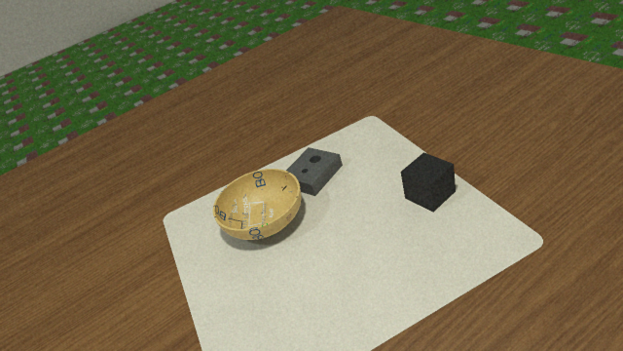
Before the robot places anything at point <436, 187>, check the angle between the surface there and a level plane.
89 degrees
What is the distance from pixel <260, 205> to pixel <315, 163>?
9.0 cm
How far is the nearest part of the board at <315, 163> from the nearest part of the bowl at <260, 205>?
0.9 cm
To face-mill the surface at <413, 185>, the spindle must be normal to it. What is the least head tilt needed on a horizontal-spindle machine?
0 degrees
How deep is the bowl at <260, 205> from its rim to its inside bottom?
3.4 cm
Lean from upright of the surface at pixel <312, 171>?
89 degrees
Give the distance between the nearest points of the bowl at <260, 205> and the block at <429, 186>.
11.6 cm
